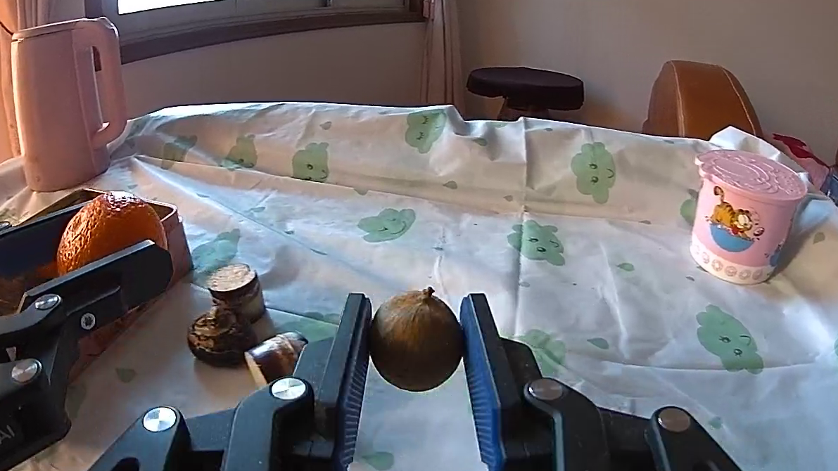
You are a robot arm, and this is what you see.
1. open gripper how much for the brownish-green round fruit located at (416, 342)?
2.5 centimeters
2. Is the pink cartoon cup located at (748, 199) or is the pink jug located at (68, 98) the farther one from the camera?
the pink jug
